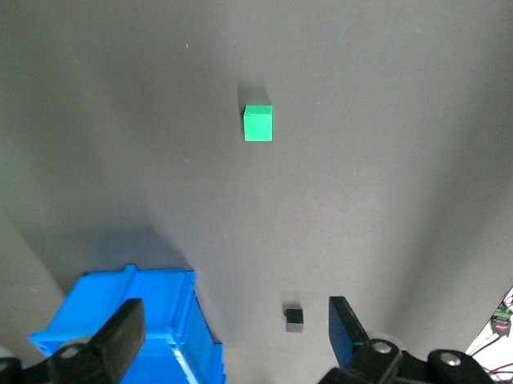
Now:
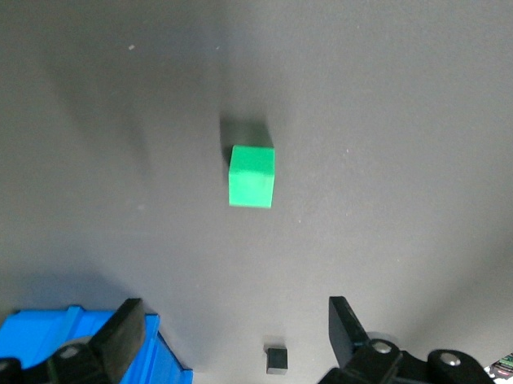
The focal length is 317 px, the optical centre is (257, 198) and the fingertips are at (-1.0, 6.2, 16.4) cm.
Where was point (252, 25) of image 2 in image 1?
[245, 20]
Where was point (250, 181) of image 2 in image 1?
[256, 121]
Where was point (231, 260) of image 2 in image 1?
[250, 205]
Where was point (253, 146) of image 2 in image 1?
[258, 104]
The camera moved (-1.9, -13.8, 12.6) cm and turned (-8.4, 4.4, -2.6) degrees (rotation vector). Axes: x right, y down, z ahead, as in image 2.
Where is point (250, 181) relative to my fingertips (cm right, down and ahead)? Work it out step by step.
In image 1: (256, 121)
Lens distortion: small
With the camera's turn undone = (256, 121) rotated by (8.4, -4.4, 2.6) degrees = (236, 69)
Shift in y = 69 - 181 = -112 px
Pixels from centre = 69 - 198 = -129 px
Depth = (focal length * move down - pixels from centre * move ahead) / shift = (317 * (-13.8) - (-129) * 12.6) / (-112) = (-4374.6 - (-1625.4)) / (-112) = -2749.2 / (-112) = 24.5 cm
Right of the camera = (x - centre x) * depth / focal length = (250 - 257) * 24.5 / 317 = -0.5 cm
Down from the camera = (y - centre y) * depth / focal length = (181 - 198) * 24.5 / 317 = -1.3 cm
From the fingertips = (right, down, depth) - fingertips = (-0.5, -1.3, 24.5) - (-1.0, 6.2, 16.4) = (0.5, -7.5, 8.1) cm
Is that point where the fingertips would close? no
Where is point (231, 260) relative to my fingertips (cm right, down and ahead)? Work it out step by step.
In image 1: (250, 205)
Lens distortion: small
With the camera's turn undone = (250, 205) rotated by (8.4, -4.4, 2.6) degrees = (226, 157)
Shift in y = 157 - 260 = -103 px
Pixels from centre = 157 - 198 = -41 px
Depth = (focal length * move down - pixels from centre * move ahead) / shift = (317 * (-13.8) - (-41) * 12.6) / (-103) = (-4374.6 - (-516.6)) / (-103) = -3858 / (-103) = 37.5 cm
Right of the camera = (x - centre x) * depth / focal length = (231 - 257) * 37.5 / 317 = -3.1 cm
Down from the camera = (y - centre y) * depth / focal length = (260 - 198) * 37.5 / 317 = 7.3 cm
From the fingertips = (right, down, depth) - fingertips = (-3.1, 7.3, 37.5) - (-1.0, 6.2, 16.4) = (-2.1, 1.1, 21.1) cm
Is that point where the fingertips would close? no
